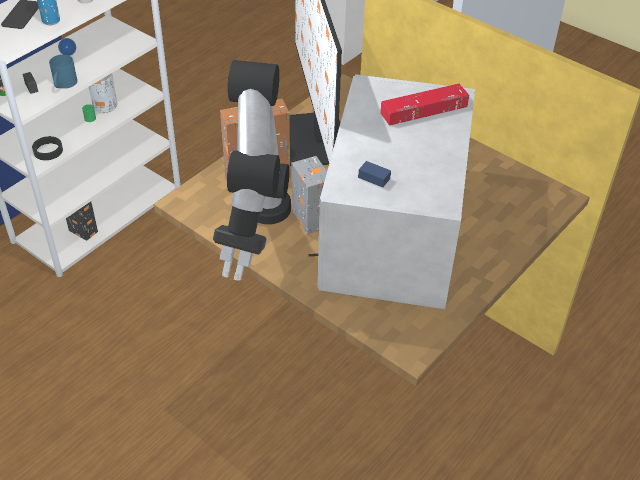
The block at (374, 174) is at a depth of one hundred ninety-two centimetres.
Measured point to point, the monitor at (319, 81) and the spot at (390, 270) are fifty-three centimetres apart.
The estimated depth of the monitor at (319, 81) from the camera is two hundred twenty-two centimetres.
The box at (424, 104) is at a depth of two hundred seven centimetres.
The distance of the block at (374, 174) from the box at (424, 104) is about twenty-six centimetres.
